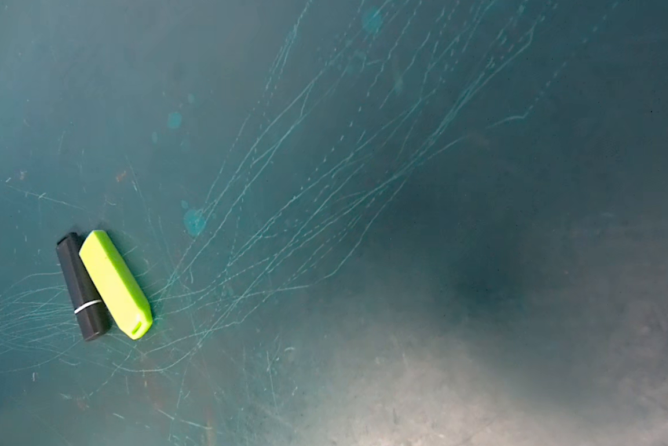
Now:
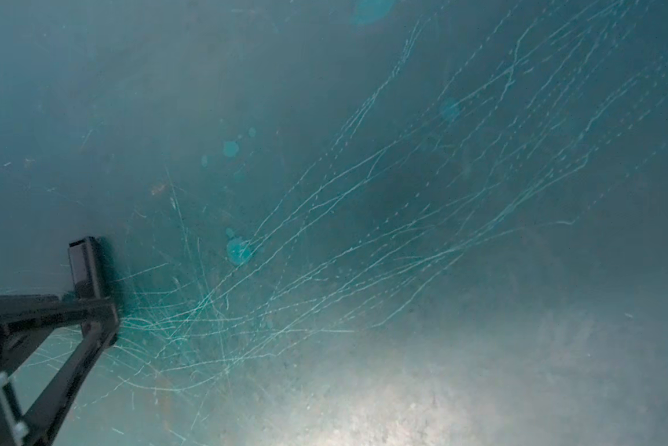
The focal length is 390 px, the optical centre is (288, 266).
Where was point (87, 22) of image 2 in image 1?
[48, 33]
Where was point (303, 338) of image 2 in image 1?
[262, 302]
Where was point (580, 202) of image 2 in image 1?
[533, 88]
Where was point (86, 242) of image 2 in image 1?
[69, 239]
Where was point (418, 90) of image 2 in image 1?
[338, 8]
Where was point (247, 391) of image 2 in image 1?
[218, 364]
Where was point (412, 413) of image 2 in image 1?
[378, 367]
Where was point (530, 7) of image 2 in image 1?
out of view
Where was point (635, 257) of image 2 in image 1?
[610, 141]
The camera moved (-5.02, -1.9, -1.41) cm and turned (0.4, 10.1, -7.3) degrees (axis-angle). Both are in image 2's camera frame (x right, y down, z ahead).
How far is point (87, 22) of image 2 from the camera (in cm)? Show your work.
Match in image 1: (48, 33)
Lens distortion: small, but non-square pixels can throw off triangulation
Estimated depth ≈ 21.9 cm
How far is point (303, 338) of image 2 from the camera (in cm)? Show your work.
Match in image 1: (262, 302)
Lens distortion: small
Without the rotation = (262, 302) rotated by (-0.4, -10.1, 7.3) degrees = (187, 298)
Disparity in x = 187 − 303 = -116 px
Pixels from centre = 187 − 288 = -101 px
Depth = (focal length × move right − pixels from centre × move ahead) ÷ disparity = (390 × (-5.02) − (-101) × (-1.41)) ÷ (-116) = (-1957.8 − 142.41) ÷ (-116) = -2100.21 ÷ (-116) = 18.1 cm
